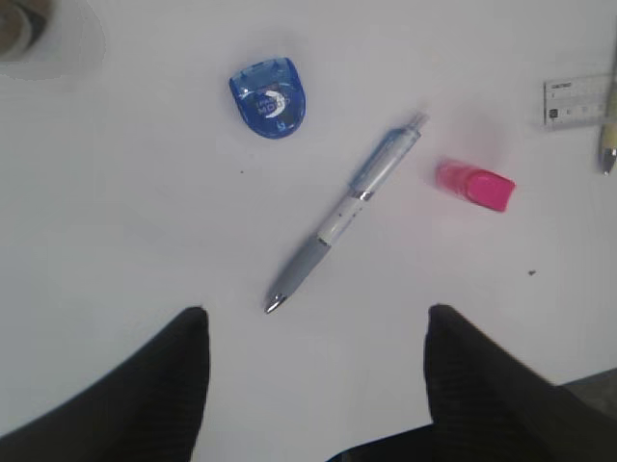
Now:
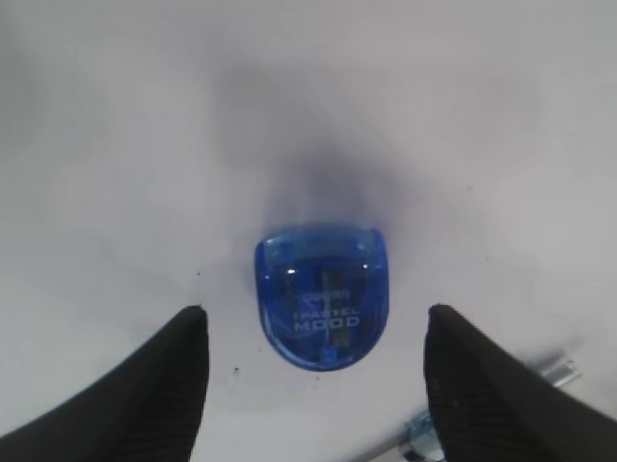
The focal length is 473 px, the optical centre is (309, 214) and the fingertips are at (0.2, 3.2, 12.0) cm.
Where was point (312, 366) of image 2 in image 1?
[275, 135]
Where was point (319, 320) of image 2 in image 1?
[270, 105]
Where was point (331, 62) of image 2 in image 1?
out of view
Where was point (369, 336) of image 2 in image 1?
[299, 110]
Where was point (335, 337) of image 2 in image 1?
[281, 115]
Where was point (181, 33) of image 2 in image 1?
out of view
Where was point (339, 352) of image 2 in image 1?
[286, 123]
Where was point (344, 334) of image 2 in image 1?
[285, 112]
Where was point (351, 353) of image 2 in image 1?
[292, 122]
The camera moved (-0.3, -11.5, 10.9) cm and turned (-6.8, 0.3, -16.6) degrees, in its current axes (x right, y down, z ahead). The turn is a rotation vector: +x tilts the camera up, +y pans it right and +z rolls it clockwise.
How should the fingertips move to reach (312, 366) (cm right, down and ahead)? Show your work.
In image 1: (275, 135)
Lens distortion: small
Without the rotation = (275, 135) rotated by (6.8, -0.3, 16.6) degrees = (304, 70)
Shift in y = 70 − 366 = -296 px
Pixels from centre = 70 − 214 = -144 px
Depth = (focal length × move down − pixels from centre × move ahead) / shift = (473 × (-11.5) − (-144) × 10.9) / (-296) = (-5439.5 − (-1569.6)) / (-296) = -3869.9 / (-296) = 13.1 cm
Right of the camera = (x − centre x) × depth / focal length = (312 − 309) × 13.1 / 473 = 0.1 cm
Down from the camera = (y − centre y) × depth / focal length = (366 − 214) × 13.1 / 473 = 4.2 cm
Offset = (right, down, depth) − fingertips = (0.1, 4.2, 13.1) − (0.2, 3.2, 12.0) = (-0.1, 1.0, 1.1) cm
Between the fingers? maybe
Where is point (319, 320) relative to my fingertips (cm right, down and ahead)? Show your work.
In image 1: (270, 105)
Lens distortion: small
Without the rotation = (270, 105) rotated by (6.8, -0.3, 16.6) degrees = (308, 37)
Shift in y = 37 − 320 = -283 px
Pixels from centre = 37 − 214 = -177 px
Depth = (focal length × move down − pixels from centre × move ahead) / shift = (473 × (-11.5) − (-177) × 10.9) / (-283) = (-5439.5 − (-1929.3)) / (-283) = -3510.2 / (-283) = 12.4 cm
Right of the camera = (x − centre x) × depth / focal length = (319 − 309) × 12.4 / 473 = 0.3 cm
Down from the camera = (y − centre y) × depth / focal length = (320 − 214) × 12.4 / 473 = 2.8 cm
Offset = (right, down, depth) − fingertips = (0.3, 2.8, 12.4) − (0.2, 3.2, 12.0) = (0.1, -0.4, 0.4) cm
Between the fingers? yes
